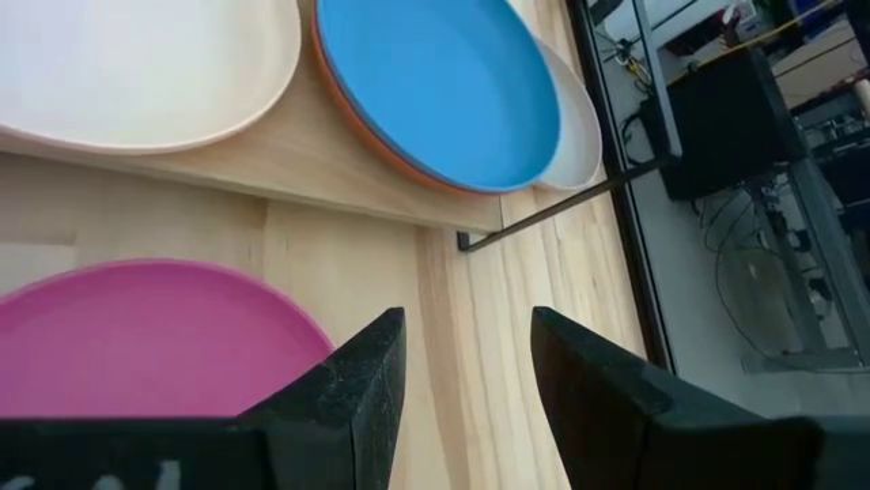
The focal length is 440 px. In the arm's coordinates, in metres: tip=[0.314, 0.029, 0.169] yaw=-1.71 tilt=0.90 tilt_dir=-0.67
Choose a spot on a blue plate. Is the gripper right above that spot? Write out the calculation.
Blue plate: at (437, 60)
Spot straight below the gripper: (278, 382)
Error right in the picture: about 0.076 m
Error up in the picture: about 0.240 m
Picture right, in the arm's axes = (cos(yaw), sin(yaw)) = (cos(-1.71), sin(-1.71)) = (-0.139, -0.990)
Picture up, in the arm's axes = (-sin(yaw), cos(yaw)) = (0.990, -0.139)
Move = error right * picture right + error up * picture up = 0.076 * (-0.139, -0.990) + 0.240 * (0.990, -0.139) = (0.227, -0.109) m
Goal = tip + move = (0.314, 0.029) + (0.227, -0.109) = (0.541, -0.080) m
Distance to move = sqrt(0.227^2 + (-0.109)^2) = 0.252 m
Lined up (within 0.02 m)? 0.252 >= 0.02, so no
